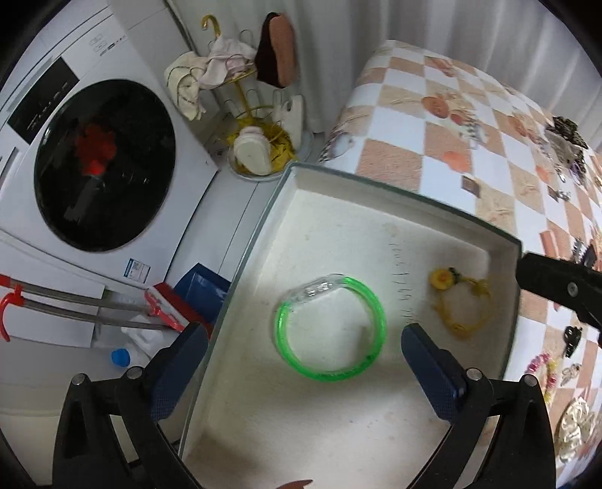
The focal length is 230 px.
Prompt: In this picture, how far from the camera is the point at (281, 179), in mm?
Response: 174mm

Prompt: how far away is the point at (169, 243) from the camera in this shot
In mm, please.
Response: 774mm

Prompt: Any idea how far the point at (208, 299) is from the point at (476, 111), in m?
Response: 0.902m

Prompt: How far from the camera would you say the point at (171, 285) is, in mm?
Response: 818mm

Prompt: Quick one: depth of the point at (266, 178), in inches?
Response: 35.3in

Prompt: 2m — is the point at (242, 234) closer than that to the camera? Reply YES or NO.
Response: YES

